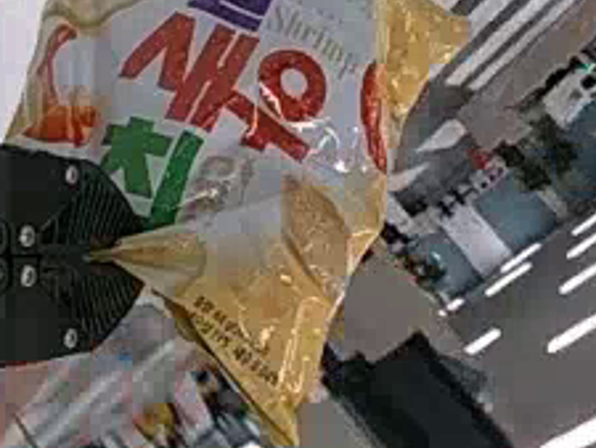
1. Camera distance of the spot at <565, 343>, in feet?
19.3 feet
2. camera to the spot at <504, 229> longer than camera to the spot at <435, 133>?
yes
3. So which is further, the spot at <491, 438> or the spot at <576, 409>?
the spot at <576, 409>
4. Report the point-to-point distance between the spot at <565, 433> and the spot at <435, 133>. (Unit: feet)
11.9 feet
5. Straight-line distance, the spot at <491, 438> to the spot at <546, 412>, in feet?
12.1 feet
6. What's the camera depth reading for the spot at <565, 433>, in feet?
13.3 feet
7. Could you estimate how far the spot at <546, 412> is from the camera, in feet?
15.2 feet
